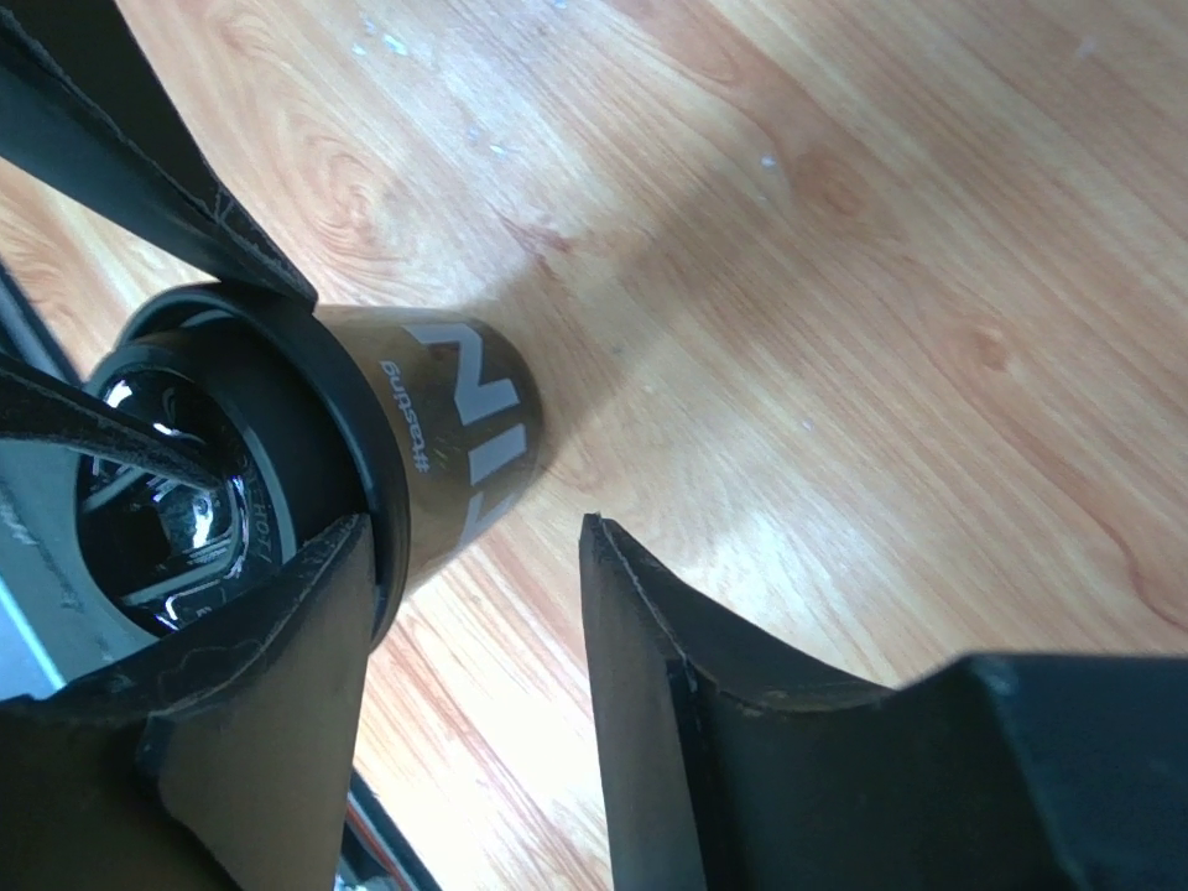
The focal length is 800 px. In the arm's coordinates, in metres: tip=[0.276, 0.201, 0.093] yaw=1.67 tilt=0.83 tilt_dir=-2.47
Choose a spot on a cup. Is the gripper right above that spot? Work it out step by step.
Cup: pixel (468, 417)
Going straight down, the gripper lands at: (634, 448)
Gap right in the image ~ -0.021 m
Gap up in the image ~ 0.015 m
Image right, in the arm's axes = (cos(yaw), sin(yaw)) = (cos(1.67), sin(1.67)) = (-0.099, 0.995)
Image up, in the arm's axes = (-sin(yaw), cos(yaw)) = (-0.995, -0.099)
Move = gap right * image right + gap up * image up = -0.021 * (-0.099, 0.995) + 0.015 * (-0.995, -0.099) = (-0.013, -0.022) m
Goal = tip + move = (0.276, 0.201) + (-0.013, -0.022) = (0.263, 0.179) m
Length of the move = sqrt((-0.013)**2 + (-0.022)**2) = 0.026 m
Lined up (within 0.02 m)? 0.026 >= 0.02, so no
